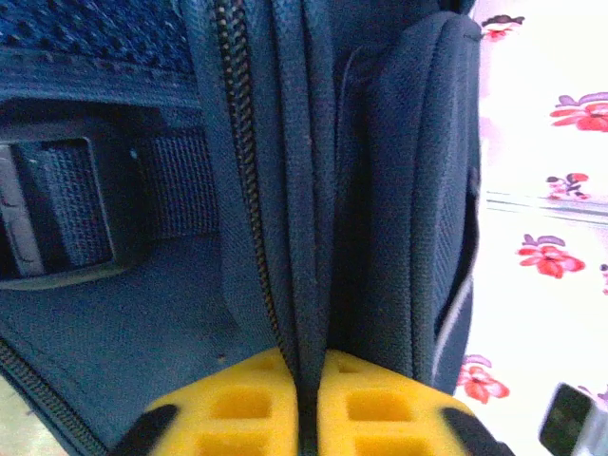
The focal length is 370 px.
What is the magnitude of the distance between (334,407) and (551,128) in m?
0.632

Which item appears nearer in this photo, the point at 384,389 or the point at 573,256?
the point at 384,389

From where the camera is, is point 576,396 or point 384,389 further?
point 576,396

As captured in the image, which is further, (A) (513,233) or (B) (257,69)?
(A) (513,233)

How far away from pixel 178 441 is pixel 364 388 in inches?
1.34

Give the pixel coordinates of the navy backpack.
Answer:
(409, 190)

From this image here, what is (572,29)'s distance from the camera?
397 mm

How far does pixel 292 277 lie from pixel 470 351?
0.769m

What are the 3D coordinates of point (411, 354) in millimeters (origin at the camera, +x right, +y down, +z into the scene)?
(22, 26, 77)

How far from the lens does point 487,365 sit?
0.708 metres

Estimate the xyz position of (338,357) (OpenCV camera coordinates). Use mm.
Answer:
(8, 29, 83)

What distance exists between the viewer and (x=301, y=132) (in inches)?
2.57

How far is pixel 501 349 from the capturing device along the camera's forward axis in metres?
0.709

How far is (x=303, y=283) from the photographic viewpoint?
0.072m

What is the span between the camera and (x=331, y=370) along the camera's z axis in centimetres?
7.6

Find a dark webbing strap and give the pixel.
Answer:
(66,214)

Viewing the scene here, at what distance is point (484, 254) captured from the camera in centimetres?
78.0

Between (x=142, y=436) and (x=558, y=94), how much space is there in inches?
23.51

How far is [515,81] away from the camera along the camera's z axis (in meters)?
0.486
